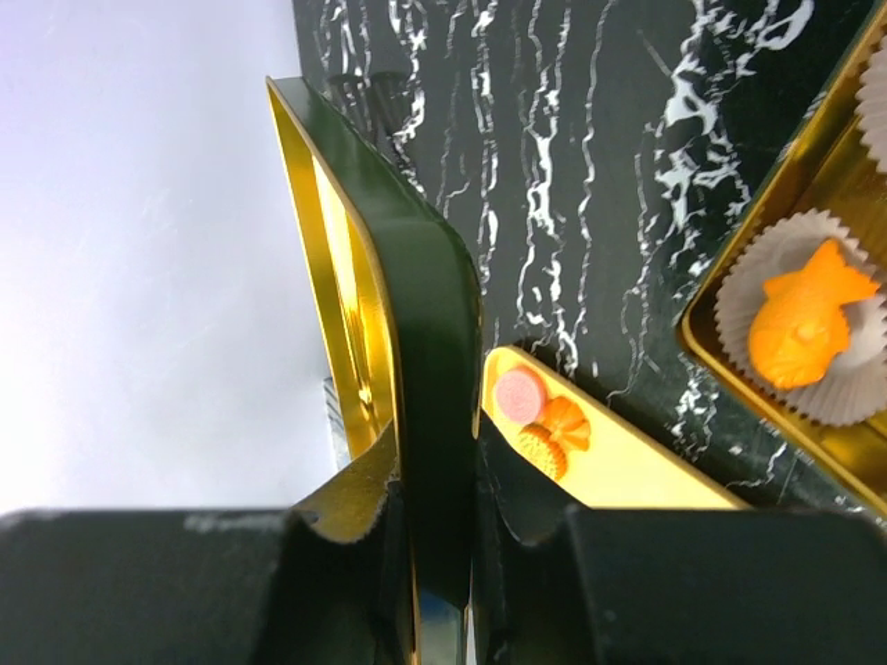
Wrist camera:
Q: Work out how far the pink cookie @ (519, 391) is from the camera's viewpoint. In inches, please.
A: 16.8 in
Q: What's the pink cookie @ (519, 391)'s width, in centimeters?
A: 4.2 cm
